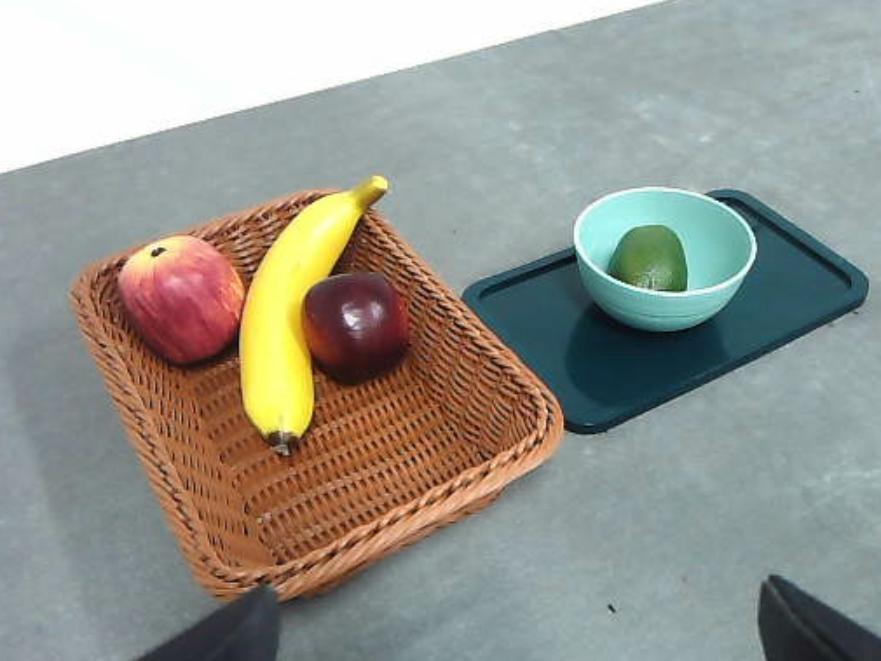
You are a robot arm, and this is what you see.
Suppose a robot must pull the banana, not push it, so it ends up further off-centre in the image. Which side of the banana should the gripper hold, right or left?
A: left B: right
A
If this image were split down the middle into two tiles, which tile would lack the banana, right or left?
A: left B: right
B
